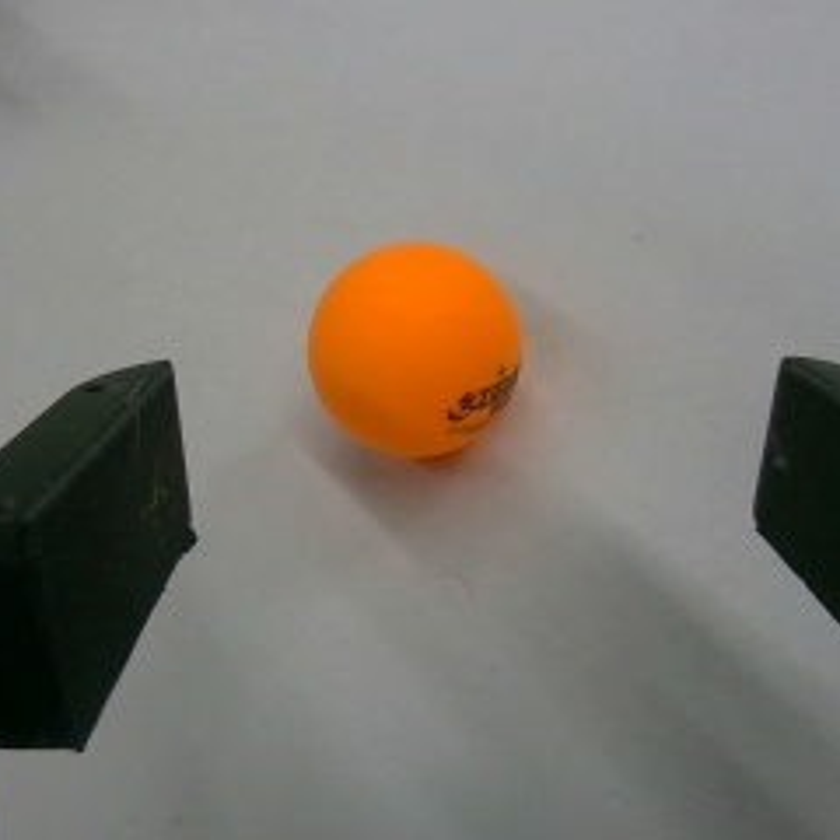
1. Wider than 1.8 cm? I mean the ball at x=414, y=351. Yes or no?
Yes
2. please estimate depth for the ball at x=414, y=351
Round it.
Close to 12 cm.
